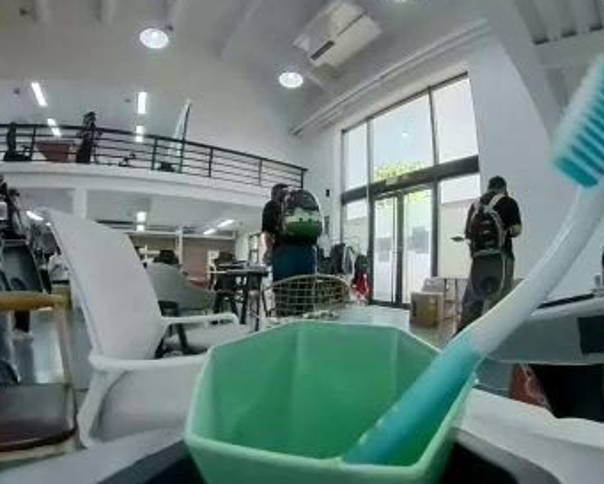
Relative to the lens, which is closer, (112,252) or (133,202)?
(112,252)

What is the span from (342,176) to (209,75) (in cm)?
385.3

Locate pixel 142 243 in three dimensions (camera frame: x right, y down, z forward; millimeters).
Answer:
(-3595, -50, 5659)

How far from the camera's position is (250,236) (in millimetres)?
6544

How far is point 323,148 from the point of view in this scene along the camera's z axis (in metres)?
6.487

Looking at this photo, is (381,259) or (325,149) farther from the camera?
(325,149)

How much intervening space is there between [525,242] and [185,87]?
6.962 m

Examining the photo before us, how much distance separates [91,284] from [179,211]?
6.027 m

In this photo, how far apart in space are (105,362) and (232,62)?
22.883 ft

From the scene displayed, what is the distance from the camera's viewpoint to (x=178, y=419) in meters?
0.473

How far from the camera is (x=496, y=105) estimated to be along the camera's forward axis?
3396 mm

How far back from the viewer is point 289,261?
197.0 centimetres

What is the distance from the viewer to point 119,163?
16.324 ft

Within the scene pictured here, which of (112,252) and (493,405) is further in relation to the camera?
(112,252)

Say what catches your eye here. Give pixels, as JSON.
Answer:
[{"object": "green cup", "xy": [312, 449]}]

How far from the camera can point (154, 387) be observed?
0.589 meters

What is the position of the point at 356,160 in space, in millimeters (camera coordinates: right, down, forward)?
(1238, -1902, 6092)

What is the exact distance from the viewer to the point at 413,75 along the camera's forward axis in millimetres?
4634
